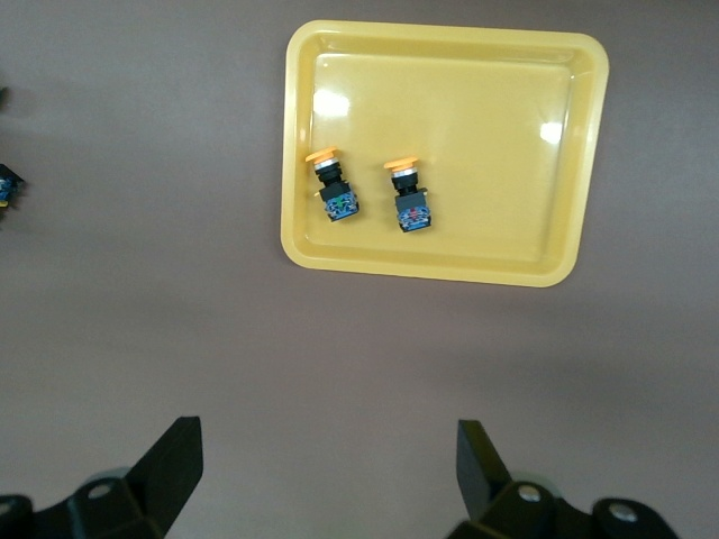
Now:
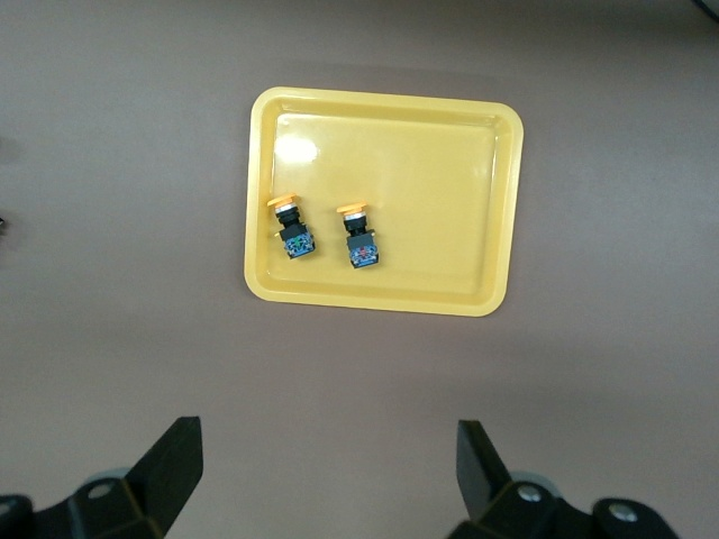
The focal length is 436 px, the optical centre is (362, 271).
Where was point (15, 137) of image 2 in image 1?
[27, 87]
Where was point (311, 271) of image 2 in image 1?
[355, 235]
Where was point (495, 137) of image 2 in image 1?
[571, 76]
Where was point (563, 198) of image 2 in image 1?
[649, 149]
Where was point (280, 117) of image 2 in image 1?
[319, 57]
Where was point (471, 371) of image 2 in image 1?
[530, 346]
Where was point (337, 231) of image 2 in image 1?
[384, 190]
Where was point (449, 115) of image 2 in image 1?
[519, 50]
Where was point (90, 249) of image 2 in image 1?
[114, 211]
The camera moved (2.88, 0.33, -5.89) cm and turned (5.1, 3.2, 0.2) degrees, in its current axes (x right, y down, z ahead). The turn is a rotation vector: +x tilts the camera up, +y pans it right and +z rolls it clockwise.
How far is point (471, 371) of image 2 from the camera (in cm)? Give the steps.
In image 1: (530, 346)
Lens distortion: small
Corrected for the turn = (530, 346) rotated by (-5.1, -3.2, -0.2) degrees = (506, 384)
Shift in x = 506 - 471 = 35 px
Pixels from centre = 506 - 362 = 144 px
Depth = (focal length × move right - pixels from centre × move ahead) / shift = (436 × 2.88 - 144 × (-5.89)) / 35 = (1255.68 - (-848.16)) / 35 = 2103.84 / 35 = 60.1 cm
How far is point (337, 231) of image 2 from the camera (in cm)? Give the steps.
In image 1: (384, 190)
Lens distortion: small
Corrected for the turn = (384, 190) rotated by (-5.1, -3.2, -0.2) degrees = (359, 230)
Shift in x = 359 - 337 = 22 px
Pixels from centre = 359 - 362 = -3 px
Depth = (focal length × move right - pixels from centre × move ahead) / shift = (436 × 2.88 - (-3) × (-5.89)) / 22 = (1255.68 - 17.67) / 22 = 1238.01 / 22 = 56.3 cm
